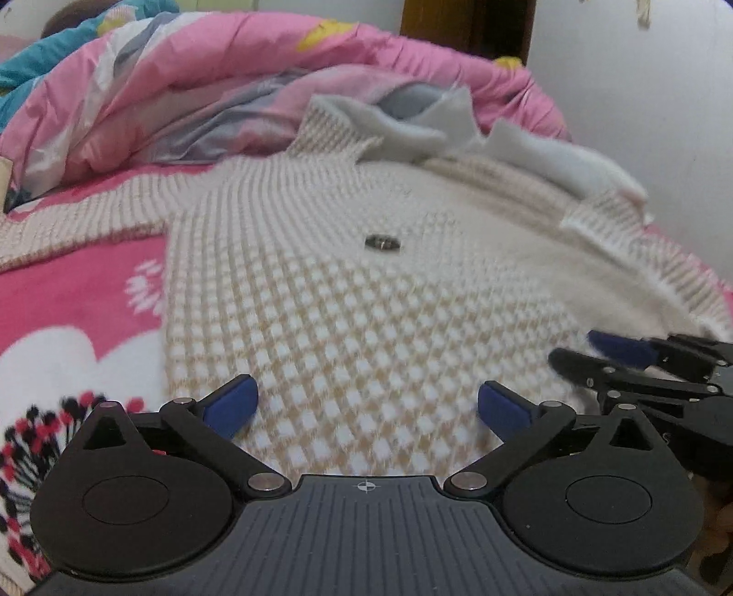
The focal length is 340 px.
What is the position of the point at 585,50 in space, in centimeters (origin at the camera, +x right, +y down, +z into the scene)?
(112.1, -128.7, 113.4)

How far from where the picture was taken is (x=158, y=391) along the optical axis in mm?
143

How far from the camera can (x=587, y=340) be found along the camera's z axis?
195mm

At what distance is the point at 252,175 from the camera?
0.390 meters

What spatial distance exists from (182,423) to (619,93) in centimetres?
184.4

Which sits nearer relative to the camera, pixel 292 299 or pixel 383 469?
pixel 383 469

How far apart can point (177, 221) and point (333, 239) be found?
0.144 meters

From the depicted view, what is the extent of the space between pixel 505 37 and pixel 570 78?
0.793 m

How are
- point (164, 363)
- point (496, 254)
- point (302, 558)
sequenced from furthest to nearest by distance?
point (496, 254) → point (164, 363) → point (302, 558)

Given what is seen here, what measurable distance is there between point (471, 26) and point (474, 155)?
98.88 inches

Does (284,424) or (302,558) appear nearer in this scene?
(302,558)

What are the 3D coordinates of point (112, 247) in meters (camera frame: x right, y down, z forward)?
(-0.231, -0.047, 0.243)

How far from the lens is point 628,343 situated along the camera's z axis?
0.173 meters

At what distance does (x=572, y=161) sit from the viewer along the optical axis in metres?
0.401

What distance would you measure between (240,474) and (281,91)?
0.564 m

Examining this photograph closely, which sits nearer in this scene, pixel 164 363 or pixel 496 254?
pixel 164 363

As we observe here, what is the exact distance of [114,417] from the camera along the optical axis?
72mm

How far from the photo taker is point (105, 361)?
148mm

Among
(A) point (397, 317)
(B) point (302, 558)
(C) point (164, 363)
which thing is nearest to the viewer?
(B) point (302, 558)

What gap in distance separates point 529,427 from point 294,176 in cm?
40.2

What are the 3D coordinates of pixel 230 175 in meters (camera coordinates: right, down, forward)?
(-0.175, -0.158, 0.390)

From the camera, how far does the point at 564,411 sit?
0.084 metres

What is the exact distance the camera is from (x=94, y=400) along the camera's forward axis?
12.8 cm
